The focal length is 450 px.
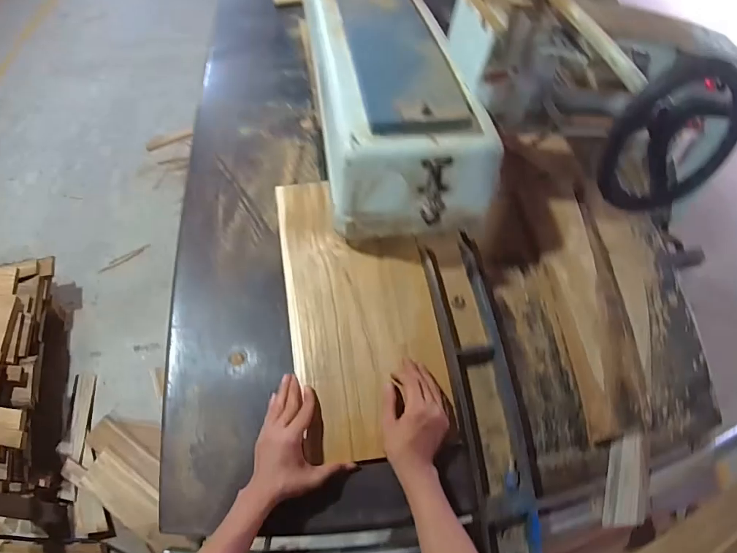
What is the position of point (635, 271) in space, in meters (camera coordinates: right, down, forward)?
(0.538, 0.001, 0.780)

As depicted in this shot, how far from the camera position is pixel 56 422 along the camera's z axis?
1.27 m

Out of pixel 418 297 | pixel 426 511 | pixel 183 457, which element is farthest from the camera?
pixel 418 297

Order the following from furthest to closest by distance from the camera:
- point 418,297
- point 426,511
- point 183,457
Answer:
1. point 418,297
2. point 183,457
3. point 426,511

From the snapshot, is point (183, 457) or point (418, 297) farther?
point (418, 297)

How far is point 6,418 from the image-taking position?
0.95m

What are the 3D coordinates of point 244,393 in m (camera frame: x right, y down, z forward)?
(-0.180, 0.177, 0.637)

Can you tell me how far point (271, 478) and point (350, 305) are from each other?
0.980 feet

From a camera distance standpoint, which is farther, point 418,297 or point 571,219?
point 571,219

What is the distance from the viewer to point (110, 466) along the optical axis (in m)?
1.18

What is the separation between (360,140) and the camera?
603 millimetres

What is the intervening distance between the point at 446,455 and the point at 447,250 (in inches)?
13.32

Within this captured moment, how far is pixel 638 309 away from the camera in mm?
729

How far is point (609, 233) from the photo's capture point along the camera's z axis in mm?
822

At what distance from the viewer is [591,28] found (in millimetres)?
436

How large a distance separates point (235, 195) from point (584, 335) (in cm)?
68.4

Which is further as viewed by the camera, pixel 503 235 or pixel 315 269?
pixel 503 235

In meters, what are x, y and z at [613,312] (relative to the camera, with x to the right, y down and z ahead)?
(0.432, 0.069, 0.700)

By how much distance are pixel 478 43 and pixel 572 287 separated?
43.2 cm

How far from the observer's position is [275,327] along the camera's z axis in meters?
0.70

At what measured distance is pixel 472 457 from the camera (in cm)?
57.6

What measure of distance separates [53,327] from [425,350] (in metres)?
1.47

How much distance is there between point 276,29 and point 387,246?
2.690 ft
